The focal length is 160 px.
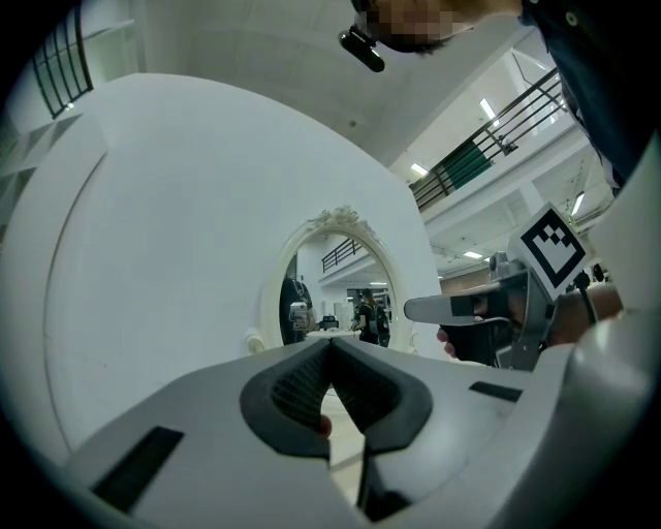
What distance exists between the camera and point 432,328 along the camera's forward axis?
718mm

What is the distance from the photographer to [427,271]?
0.876m

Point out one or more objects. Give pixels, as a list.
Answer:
- mirror (340, 274)

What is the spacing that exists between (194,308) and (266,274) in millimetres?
232

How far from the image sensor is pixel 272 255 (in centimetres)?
48.1

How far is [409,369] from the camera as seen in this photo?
60 millimetres

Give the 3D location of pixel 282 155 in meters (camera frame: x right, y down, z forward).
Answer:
(-0.220, -0.502, 0.641)

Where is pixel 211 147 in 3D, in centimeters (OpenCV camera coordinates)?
(-52.4, -50.8, 50.1)

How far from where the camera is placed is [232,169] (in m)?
0.517

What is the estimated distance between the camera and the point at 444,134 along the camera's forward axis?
1843 millimetres

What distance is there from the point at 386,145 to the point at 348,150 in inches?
86.81

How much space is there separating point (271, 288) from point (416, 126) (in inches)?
125.99

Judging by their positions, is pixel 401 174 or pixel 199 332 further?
pixel 401 174

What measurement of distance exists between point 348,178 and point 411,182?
9.543 ft

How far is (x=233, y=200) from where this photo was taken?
48.4 centimetres

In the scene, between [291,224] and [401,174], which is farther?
[401,174]

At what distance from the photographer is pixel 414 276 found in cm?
78.5

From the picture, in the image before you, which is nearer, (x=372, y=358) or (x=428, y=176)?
(x=372, y=358)
